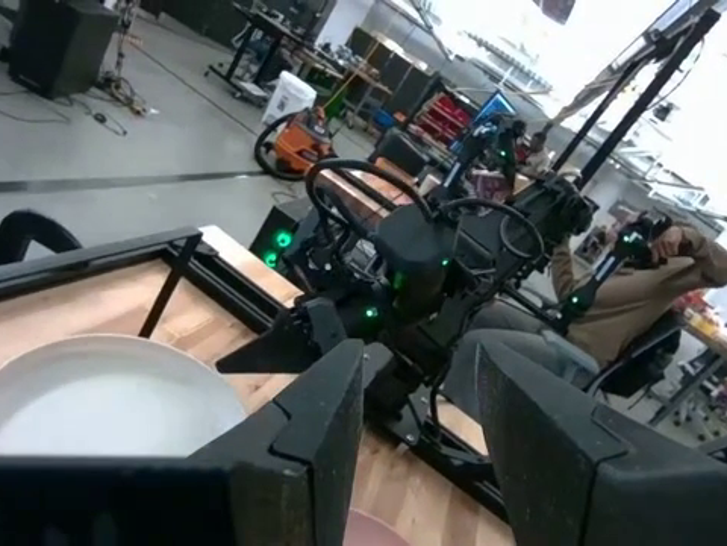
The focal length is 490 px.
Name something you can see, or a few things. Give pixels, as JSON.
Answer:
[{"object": "person", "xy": [652, 281]}]

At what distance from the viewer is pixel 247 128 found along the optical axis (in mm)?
4661

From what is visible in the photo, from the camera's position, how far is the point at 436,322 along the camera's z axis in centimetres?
58.1

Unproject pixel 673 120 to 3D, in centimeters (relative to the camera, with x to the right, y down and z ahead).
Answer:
(259.5, -127.5, 398.3)

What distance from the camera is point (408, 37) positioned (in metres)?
4.535

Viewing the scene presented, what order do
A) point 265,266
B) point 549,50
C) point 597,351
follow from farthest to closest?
point 549,50, point 597,351, point 265,266

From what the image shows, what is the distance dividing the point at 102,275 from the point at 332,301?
31.4 cm

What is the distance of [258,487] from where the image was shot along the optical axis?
1.44 inches

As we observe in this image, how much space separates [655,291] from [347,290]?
1.552m

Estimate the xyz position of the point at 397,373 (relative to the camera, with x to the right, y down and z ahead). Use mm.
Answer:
(44, 127, 618)

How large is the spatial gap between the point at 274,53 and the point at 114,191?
3.118 metres

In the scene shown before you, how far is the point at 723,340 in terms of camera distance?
3158mm

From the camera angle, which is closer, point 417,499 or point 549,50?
point 417,499

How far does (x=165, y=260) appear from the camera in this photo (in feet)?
2.198

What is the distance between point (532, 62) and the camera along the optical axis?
4.286 metres

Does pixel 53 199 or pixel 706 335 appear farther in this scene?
pixel 706 335

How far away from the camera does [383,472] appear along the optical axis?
0.561 meters

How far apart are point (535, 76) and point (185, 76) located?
10.763 feet
